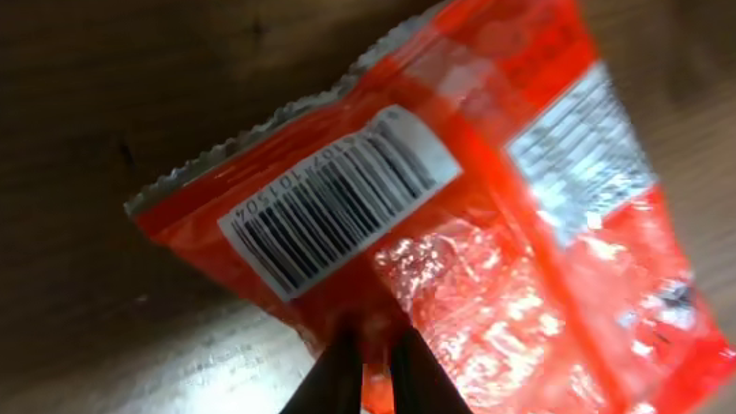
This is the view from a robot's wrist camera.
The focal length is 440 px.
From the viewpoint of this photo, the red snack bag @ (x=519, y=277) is 9.7 cm away.
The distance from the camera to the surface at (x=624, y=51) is 15.1 cm.
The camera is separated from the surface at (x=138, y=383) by 10.1 cm.
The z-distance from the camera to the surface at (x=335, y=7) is 10.5 cm.
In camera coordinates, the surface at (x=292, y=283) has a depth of 8.6 cm.
